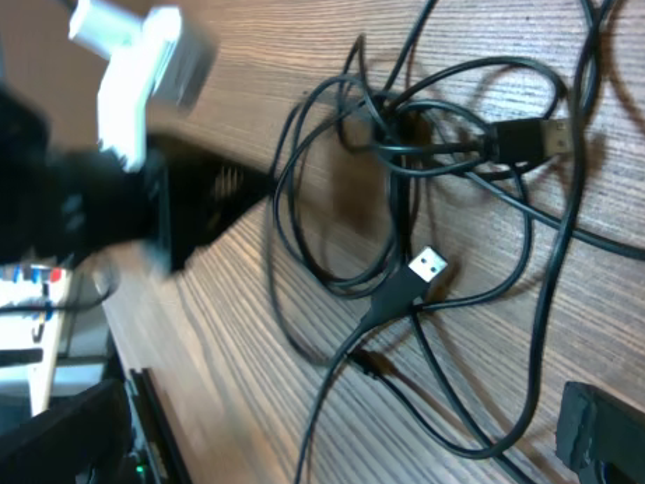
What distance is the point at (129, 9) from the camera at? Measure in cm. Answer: 73.3
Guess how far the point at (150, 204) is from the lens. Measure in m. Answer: 0.243
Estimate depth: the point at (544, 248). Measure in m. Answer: 0.164
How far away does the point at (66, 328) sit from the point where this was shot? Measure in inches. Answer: 81.1
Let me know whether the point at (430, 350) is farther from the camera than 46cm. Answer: nope
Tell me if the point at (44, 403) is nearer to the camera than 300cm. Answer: yep
